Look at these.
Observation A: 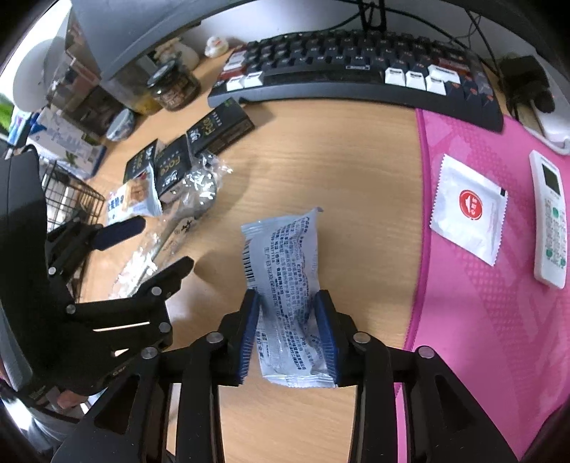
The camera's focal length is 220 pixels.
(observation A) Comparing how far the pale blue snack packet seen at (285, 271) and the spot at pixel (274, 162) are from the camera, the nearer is the pale blue snack packet seen at (285, 271).
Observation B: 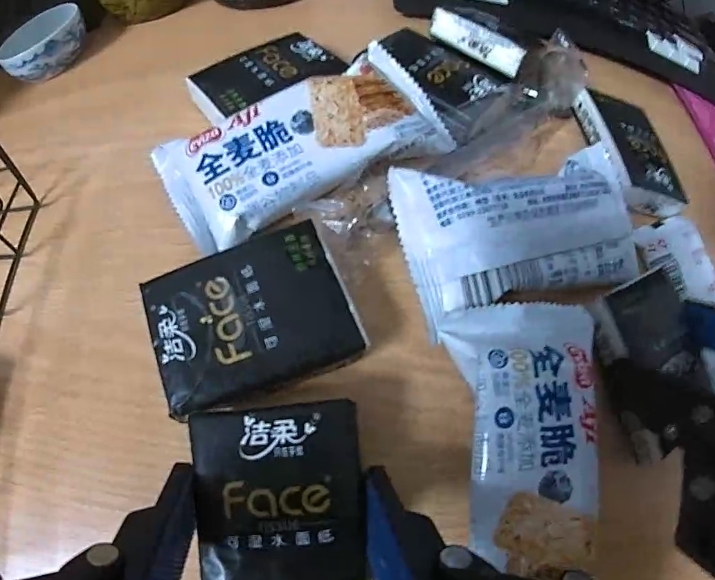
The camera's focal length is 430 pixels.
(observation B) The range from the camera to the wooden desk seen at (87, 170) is 170 millimetres.
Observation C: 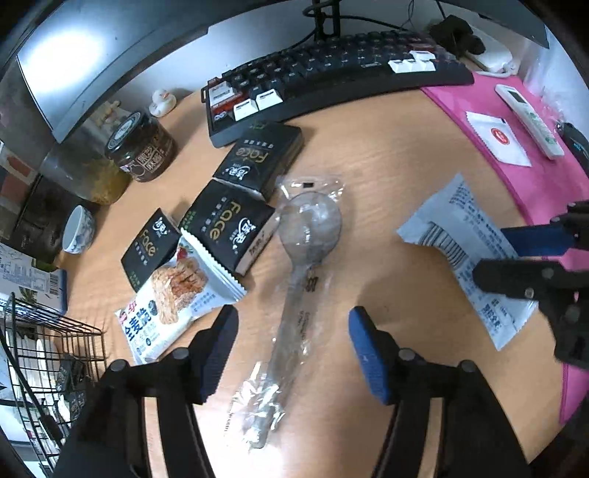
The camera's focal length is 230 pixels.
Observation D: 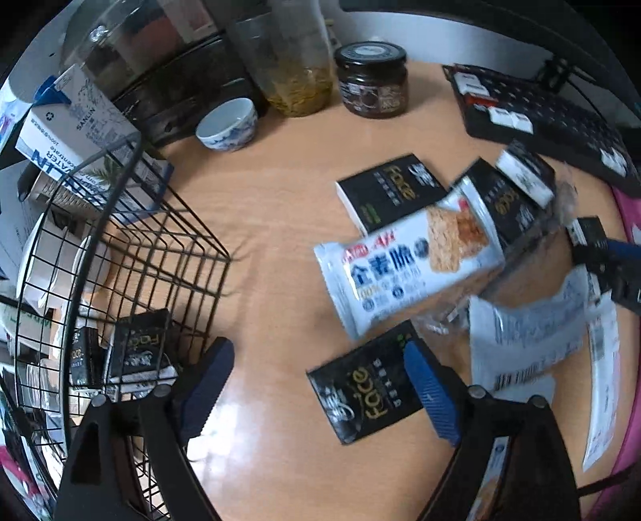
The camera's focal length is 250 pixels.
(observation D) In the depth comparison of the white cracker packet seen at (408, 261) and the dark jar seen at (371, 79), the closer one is the white cracker packet.
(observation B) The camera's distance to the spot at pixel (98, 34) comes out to 224 millimetres.
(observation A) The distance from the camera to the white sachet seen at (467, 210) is 108 millimetres.
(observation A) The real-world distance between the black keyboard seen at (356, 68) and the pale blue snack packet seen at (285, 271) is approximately 174 millimetres.
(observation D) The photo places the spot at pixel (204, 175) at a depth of 219 millimetres.
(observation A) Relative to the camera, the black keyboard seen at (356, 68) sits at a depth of 137 millimetres.
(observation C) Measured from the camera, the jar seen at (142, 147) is 168 millimetres away.
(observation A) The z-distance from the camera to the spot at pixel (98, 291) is 217 millimetres.
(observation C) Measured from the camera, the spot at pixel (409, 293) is 120 millimetres away.
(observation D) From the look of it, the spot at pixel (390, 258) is 123 millimetres from the camera.
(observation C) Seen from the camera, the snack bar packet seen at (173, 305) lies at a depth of 126 millimetres.
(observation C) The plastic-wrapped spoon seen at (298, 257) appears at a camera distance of 137 millimetres.
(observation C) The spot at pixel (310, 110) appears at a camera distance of 176 millimetres.
